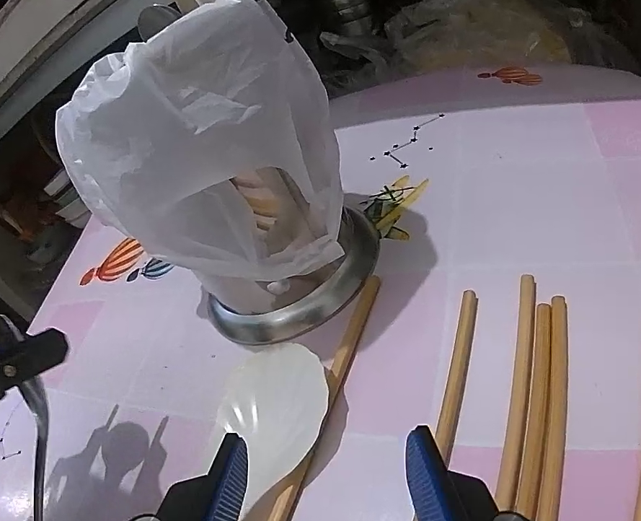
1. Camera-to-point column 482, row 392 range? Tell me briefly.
Its depth is about 17.4 cm.
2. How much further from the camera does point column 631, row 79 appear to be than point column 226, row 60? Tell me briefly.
Depth difference is 14.7 cm.
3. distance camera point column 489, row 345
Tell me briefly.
18.9 cm.
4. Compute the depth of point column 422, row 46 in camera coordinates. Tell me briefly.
Roughly 42.3 cm.
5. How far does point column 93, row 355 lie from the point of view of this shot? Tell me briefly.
31.9 cm.
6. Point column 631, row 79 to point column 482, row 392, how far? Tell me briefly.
Best guess: 33.8 cm.
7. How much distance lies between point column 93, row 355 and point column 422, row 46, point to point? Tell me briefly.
42.9 cm
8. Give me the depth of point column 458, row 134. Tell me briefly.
32.6 cm from the camera.
